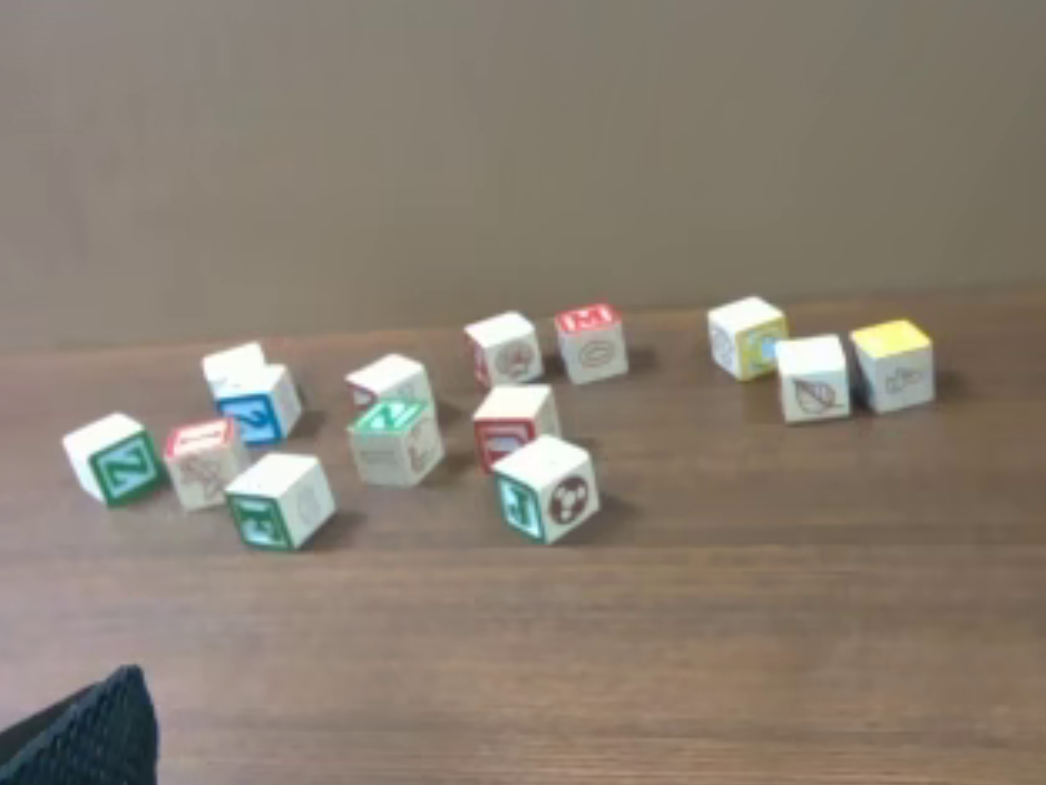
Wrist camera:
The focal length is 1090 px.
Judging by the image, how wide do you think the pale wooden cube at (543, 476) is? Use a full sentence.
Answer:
The pale wooden cube at (543, 476) is roughly 4.3 cm across.
